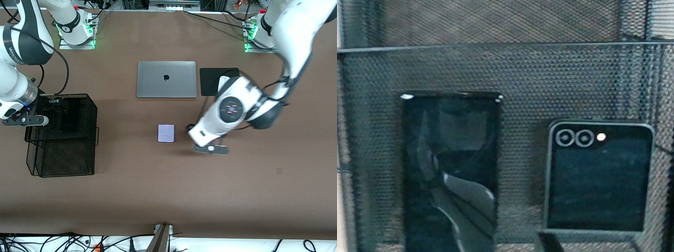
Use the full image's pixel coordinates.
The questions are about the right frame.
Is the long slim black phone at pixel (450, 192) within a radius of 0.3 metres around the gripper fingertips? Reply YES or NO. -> YES
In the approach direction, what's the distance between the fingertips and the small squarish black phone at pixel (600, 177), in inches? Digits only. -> 4.5
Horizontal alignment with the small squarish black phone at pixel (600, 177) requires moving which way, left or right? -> right
